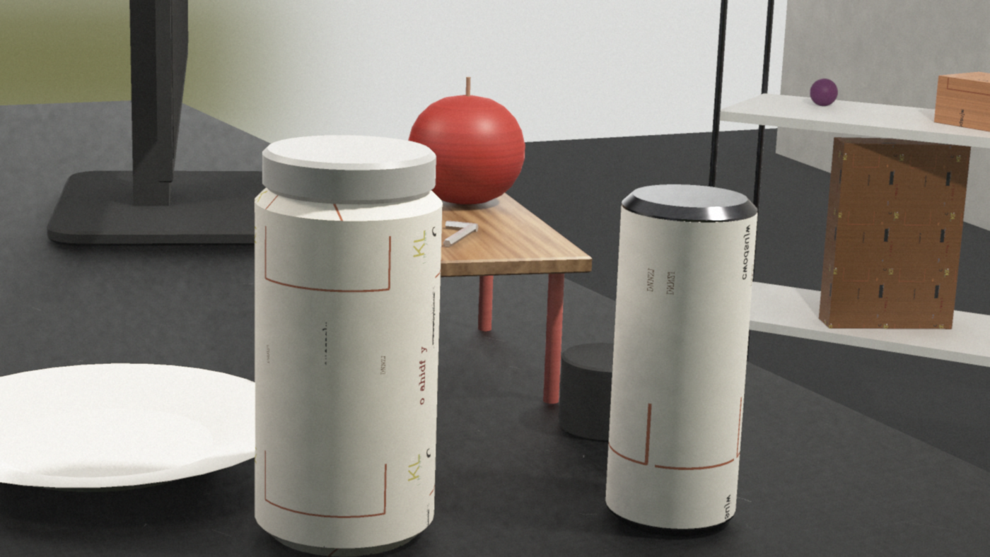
Question: depth of the jar at (346, 343)
(Unit: centimeters) Leave out the unit.
Answer: 61.4

Question: Estimate how far from the lens the plate at (121, 425) is. (Unit: centimeters) Leave out the unit.
Answer: 76.3

Question: So how far away from us is the monitor at (150, 202) in this picture, in centimeters? Leave out the unit.
Answer: 119.7

Question: Could you tell me how far apart the monitor at (150, 202) and the can at (679, 358) really are, in centimeters? Leave out the unit.
Answer: 63.8

Question: Compared with the spot at pixel (19, 208), is the can at (679, 358) farther from the camera?
Answer: Nope

